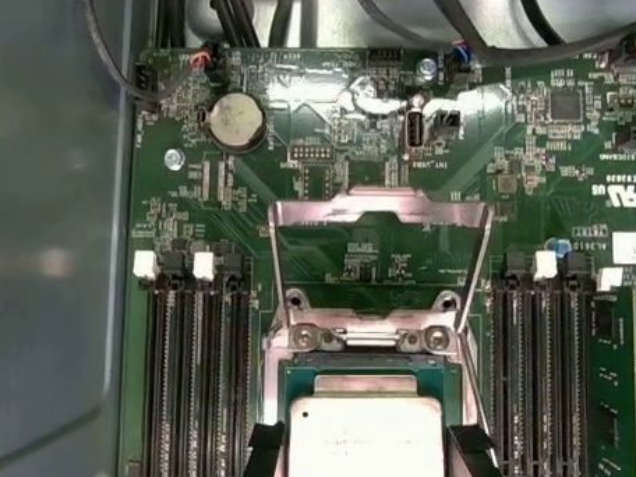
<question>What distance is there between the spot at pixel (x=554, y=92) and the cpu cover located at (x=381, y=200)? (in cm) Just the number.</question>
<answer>10.1</answer>
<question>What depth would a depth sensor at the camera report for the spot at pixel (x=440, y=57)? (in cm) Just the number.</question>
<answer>20.6</answer>
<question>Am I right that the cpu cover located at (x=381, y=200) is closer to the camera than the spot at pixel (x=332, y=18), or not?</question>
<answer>yes</answer>
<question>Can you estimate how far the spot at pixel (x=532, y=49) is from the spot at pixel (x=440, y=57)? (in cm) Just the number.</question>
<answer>3.3</answer>
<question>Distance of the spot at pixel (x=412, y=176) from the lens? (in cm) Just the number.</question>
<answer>20.3</answer>
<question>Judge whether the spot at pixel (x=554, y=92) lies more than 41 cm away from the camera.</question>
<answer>no</answer>
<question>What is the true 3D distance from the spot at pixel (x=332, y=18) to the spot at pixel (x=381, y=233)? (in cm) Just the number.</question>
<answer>9.2</answer>
